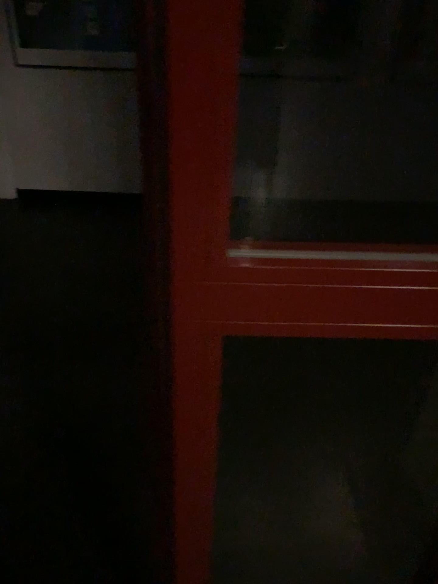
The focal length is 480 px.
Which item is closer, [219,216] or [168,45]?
[168,45]

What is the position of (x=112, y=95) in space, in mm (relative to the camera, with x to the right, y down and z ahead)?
(-646, -1153, 2943)

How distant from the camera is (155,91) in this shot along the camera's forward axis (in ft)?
1.44

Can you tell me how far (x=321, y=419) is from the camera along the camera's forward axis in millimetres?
1773

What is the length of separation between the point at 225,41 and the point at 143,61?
0.11 meters

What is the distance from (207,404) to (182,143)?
32 cm

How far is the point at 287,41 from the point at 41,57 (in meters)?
1.43

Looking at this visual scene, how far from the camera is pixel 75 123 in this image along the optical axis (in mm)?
3035

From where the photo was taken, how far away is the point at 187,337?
1.78ft

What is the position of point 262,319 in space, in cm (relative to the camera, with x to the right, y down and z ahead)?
(5, 4, 53)

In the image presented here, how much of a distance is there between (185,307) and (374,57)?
2873mm

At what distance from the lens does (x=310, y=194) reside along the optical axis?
3.29 metres

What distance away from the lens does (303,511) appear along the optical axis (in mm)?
1463

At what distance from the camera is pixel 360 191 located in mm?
3299

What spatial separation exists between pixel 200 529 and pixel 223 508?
2.53 ft

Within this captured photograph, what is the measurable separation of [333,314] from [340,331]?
25 mm

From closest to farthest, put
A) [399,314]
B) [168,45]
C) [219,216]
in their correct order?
[168,45]
[219,216]
[399,314]

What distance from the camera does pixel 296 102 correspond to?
9.81 ft

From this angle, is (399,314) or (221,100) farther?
(399,314)

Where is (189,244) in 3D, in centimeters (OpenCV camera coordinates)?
(-3, -4, 48)

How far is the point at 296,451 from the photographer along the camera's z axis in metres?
1.65

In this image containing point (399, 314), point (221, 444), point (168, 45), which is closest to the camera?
point (168, 45)
